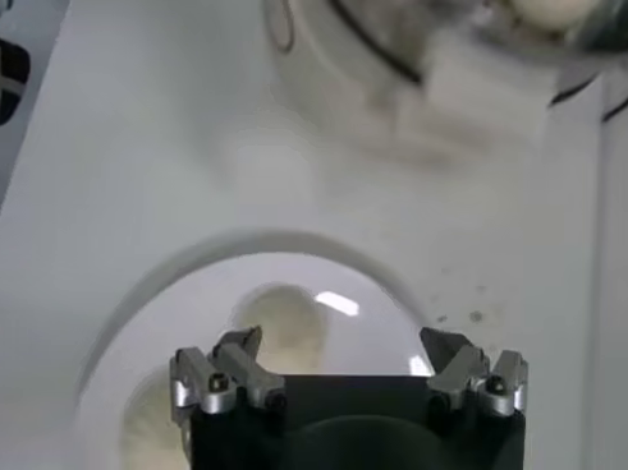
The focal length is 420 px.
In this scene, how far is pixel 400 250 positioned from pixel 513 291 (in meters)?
0.130

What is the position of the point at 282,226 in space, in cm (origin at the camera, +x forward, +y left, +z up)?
(37.5, 2.8, 0.7)

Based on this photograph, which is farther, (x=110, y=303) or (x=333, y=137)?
(x=333, y=137)

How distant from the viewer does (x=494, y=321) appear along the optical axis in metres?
0.411

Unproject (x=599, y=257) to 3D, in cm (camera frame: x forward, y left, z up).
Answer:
(45.1, -31.4, -2.5)

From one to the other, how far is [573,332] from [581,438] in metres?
0.106

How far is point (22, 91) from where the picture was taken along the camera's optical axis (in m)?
0.794

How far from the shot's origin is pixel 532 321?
0.421 meters

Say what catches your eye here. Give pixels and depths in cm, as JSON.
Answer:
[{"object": "baozi", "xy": [282, 327], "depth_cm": 35.8}, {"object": "plate", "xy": [370, 288], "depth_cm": 37.3}]

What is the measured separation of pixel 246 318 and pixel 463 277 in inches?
8.45

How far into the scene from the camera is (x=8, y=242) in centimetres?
32.5

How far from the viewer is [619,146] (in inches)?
18.83

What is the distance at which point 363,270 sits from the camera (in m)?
0.385

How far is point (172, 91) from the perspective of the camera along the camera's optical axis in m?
0.370

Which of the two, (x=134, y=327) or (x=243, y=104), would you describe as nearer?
(x=134, y=327)

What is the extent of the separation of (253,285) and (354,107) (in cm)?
19.6

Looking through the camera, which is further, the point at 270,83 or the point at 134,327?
the point at 270,83

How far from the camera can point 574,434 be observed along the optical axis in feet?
1.364
